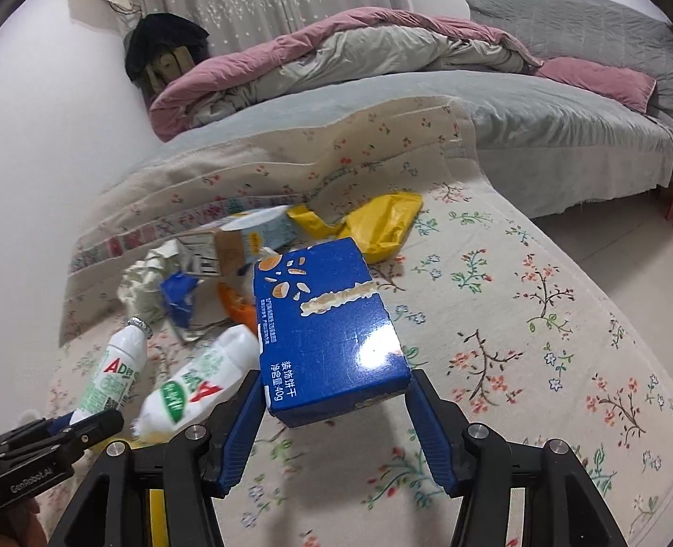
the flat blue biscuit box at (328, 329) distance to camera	12.2 centimetres
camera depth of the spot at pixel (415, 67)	92.5 centimetres
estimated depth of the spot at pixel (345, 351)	11.2 centimetres
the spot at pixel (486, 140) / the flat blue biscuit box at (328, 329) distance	35.7 centimetres
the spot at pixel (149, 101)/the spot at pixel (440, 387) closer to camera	The spot at pixel (440, 387)
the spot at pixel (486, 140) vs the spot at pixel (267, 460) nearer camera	The spot at pixel (267, 460)
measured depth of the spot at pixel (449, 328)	18.4 centimetres
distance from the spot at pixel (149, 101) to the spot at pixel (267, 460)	272.7 centimetres
